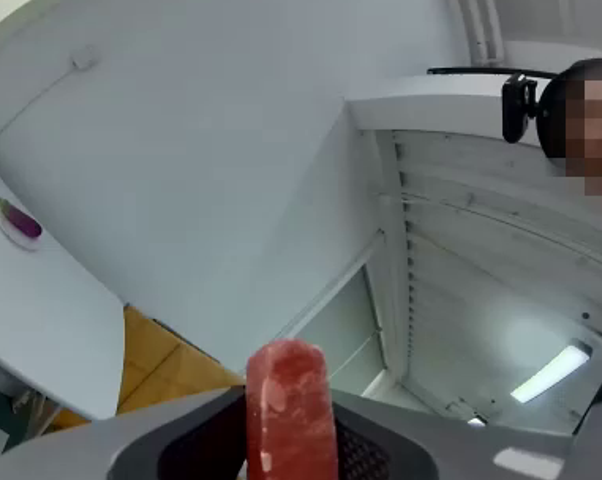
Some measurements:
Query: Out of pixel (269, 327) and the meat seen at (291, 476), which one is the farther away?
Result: pixel (269, 327)
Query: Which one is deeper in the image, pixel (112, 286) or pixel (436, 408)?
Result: pixel (436, 408)
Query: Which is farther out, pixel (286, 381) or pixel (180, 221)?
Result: pixel (180, 221)
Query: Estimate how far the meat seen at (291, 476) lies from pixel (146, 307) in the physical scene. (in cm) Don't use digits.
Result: one hundred eighteen centimetres
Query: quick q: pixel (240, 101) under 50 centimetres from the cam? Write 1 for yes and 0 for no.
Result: 0
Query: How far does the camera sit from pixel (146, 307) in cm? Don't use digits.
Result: ninety-six centimetres
